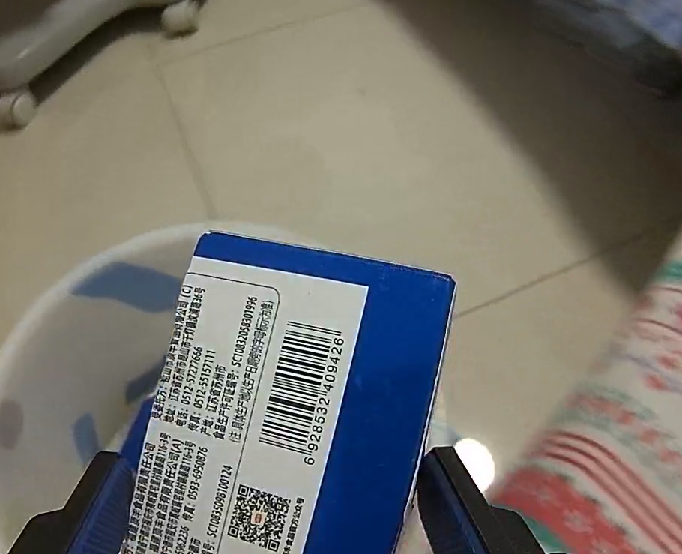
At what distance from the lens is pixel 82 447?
0.207 meters

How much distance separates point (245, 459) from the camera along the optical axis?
0.101 m

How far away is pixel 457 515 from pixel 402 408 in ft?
0.083

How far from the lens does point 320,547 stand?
94 mm

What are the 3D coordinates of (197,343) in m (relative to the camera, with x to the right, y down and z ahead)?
(-0.033, 0.015, 0.109)

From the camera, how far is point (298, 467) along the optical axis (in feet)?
0.322

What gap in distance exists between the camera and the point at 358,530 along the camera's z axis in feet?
0.304

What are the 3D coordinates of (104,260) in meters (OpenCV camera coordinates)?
(-0.115, -0.009, 0.219)

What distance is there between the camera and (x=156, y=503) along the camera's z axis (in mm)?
101

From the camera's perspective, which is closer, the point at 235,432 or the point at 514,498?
the point at 235,432

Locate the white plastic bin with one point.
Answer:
(30,396)

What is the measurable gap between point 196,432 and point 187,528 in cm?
2.4

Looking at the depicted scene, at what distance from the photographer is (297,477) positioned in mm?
98

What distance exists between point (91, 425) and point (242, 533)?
163mm

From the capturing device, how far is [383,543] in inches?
3.59
